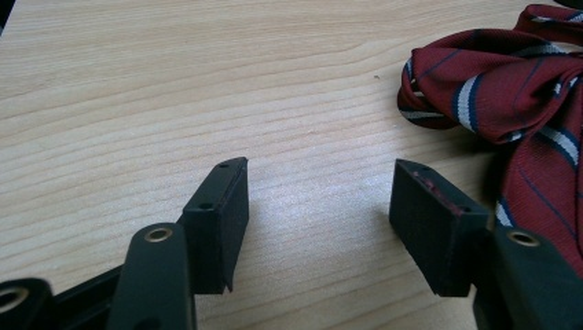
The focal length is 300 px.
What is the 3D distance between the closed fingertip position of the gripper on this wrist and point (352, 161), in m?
0.02

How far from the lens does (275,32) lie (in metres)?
0.16

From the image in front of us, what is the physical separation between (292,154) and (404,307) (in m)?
0.07

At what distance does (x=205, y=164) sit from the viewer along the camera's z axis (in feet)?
0.39

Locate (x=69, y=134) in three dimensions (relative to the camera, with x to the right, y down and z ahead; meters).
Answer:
(-0.095, -0.013, 0.126)

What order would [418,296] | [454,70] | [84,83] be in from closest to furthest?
[418,296] < [454,70] < [84,83]

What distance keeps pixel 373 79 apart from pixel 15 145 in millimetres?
159

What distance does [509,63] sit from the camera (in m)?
0.12

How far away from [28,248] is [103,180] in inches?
1.25

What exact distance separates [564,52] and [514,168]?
0.170 feet

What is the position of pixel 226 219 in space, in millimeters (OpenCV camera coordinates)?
(-16, 13, 72)

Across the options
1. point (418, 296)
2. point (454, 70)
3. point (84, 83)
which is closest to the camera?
point (418, 296)

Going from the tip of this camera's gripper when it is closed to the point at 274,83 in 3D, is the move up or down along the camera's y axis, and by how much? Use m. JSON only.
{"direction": "up", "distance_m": 0.047}

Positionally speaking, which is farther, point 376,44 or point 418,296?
point 376,44

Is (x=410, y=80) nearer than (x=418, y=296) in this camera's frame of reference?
No

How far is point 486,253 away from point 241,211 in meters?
0.06

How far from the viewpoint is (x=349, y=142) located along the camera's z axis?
126 millimetres

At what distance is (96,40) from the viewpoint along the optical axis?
6.17 inches

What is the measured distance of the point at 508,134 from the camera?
97 millimetres

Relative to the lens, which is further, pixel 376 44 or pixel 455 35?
pixel 376 44

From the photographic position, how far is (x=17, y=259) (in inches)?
3.97

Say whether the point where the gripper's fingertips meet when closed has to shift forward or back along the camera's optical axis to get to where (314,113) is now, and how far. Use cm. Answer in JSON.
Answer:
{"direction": "forward", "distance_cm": 2.0}

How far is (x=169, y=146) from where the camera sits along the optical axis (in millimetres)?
124

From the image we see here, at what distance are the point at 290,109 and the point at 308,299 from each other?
0.08 metres

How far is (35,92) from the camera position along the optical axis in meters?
0.14

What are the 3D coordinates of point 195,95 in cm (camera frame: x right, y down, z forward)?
(-4.4, -3.2, 13.8)

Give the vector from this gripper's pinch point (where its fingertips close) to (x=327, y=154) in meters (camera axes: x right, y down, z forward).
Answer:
(0.005, -0.012, 0.010)
